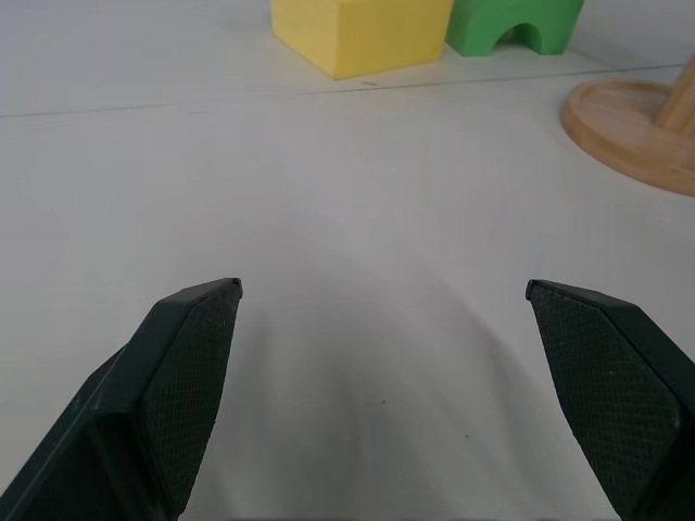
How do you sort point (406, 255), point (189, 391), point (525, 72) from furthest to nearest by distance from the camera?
1. point (525, 72)
2. point (406, 255)
3. point (189, 391)

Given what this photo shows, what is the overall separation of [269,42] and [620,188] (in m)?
0.274

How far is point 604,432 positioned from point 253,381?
9.4 centimetres

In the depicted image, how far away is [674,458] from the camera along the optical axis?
0.060m

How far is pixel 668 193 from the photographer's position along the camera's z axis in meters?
0.228

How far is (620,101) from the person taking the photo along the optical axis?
27.7cm

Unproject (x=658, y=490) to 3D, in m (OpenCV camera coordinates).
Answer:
(0.045, 0.033, 0.061)

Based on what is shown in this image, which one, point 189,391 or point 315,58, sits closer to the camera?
point 189,391

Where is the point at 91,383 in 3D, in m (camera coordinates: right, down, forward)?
(-0.038, 0.018, 0.062)

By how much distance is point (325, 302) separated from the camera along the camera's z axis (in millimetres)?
155

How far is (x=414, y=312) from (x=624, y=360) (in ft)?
0.293

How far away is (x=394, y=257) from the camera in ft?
0.568

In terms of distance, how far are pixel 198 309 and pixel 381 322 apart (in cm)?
8.4

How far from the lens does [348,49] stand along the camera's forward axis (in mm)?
278

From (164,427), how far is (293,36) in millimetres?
317

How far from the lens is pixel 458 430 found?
4.94 inches

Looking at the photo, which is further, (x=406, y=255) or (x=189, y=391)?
(x=406, y=255)

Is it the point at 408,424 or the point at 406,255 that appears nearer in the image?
the point at 408,424

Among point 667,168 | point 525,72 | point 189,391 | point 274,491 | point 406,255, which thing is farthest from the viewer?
point 525,72

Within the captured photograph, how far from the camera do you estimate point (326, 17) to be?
272mm

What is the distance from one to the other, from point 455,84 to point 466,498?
277mm

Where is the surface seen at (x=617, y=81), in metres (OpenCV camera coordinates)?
(0.184, -0.123, 0.290)

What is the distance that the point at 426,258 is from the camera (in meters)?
0.174
